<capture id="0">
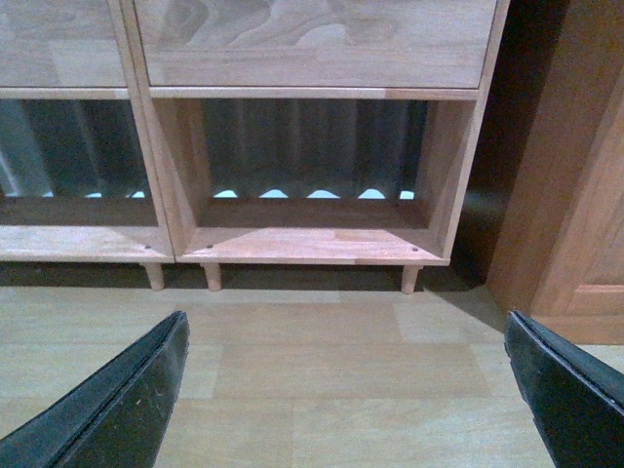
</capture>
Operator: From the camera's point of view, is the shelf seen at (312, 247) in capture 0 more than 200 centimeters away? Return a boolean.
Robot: false
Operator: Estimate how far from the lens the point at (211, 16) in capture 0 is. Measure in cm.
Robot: 57.5
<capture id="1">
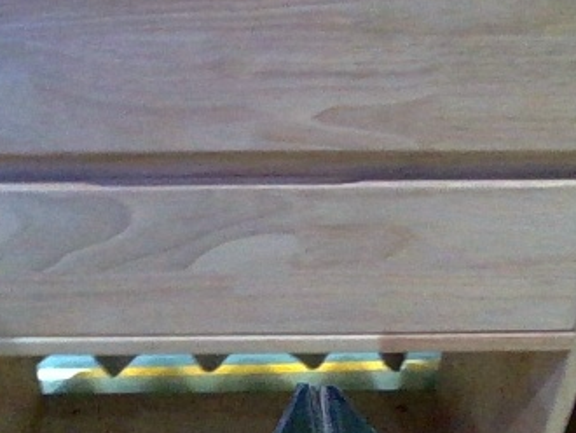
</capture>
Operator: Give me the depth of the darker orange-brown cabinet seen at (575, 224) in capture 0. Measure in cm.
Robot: 65.0
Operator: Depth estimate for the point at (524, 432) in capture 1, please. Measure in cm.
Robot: 66.6
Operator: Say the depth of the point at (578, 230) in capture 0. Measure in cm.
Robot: 65.7
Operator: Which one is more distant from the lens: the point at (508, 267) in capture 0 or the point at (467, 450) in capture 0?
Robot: point at (508, 267) in capture 0
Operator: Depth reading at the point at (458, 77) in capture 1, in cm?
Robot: 43.7
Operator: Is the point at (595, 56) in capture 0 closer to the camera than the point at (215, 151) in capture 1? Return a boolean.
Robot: false
